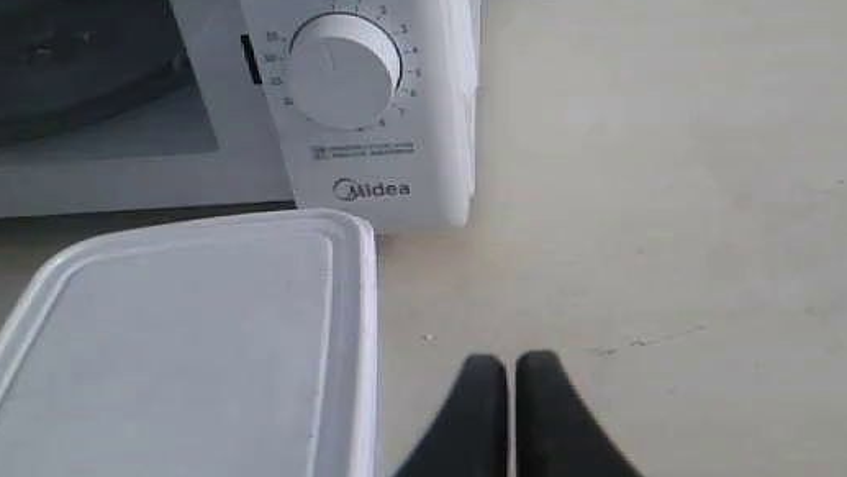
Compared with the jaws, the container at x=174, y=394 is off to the left.
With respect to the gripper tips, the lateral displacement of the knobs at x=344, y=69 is 65 mm to the left.
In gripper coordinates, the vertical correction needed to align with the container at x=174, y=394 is 86 mm down.
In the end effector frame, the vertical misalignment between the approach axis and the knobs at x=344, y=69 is 5 mm up.
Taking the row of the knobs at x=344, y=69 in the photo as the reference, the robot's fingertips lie below it.
